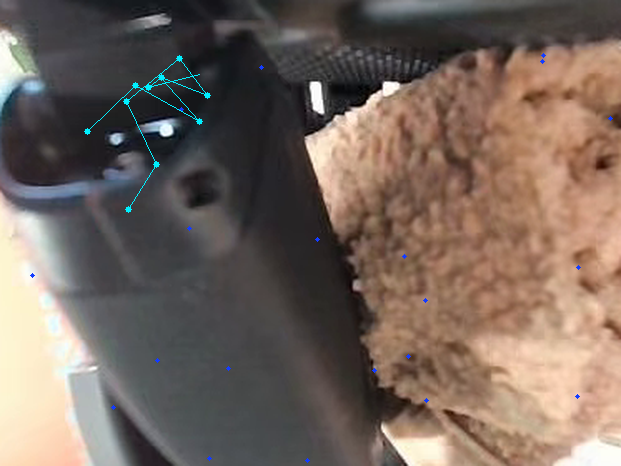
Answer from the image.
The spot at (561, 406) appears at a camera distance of 2.6 inches.
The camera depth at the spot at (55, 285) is 2.3 inches.
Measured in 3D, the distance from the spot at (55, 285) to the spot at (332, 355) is 1.3 inches.
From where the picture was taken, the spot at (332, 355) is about 2.7 inches away.
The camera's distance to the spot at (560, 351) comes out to 2.4 inches.
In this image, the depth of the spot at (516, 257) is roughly 2.5 inches.
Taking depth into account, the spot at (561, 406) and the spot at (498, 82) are 1.8 inches apart.
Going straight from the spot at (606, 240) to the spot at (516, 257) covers 0.5 inches.
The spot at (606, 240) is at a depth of 2.4 inches.
